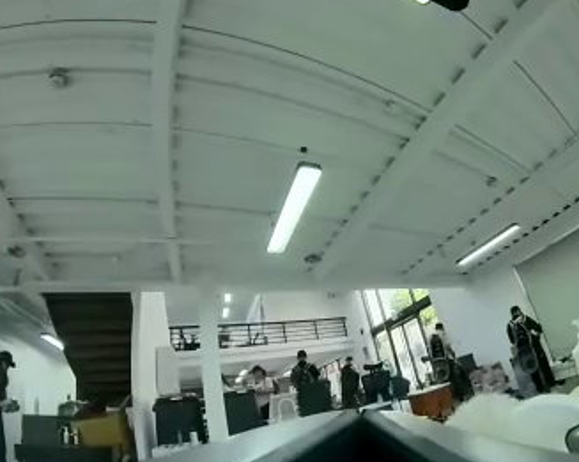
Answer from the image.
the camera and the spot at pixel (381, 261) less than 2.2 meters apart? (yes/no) No
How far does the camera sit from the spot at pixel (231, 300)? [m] 5.9 meters
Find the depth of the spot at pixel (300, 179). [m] 2.1 meters
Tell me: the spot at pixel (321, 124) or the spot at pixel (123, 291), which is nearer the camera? The spot at pixel (321, 124)
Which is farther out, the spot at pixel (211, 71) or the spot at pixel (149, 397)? The spot at pixel (149, 397)
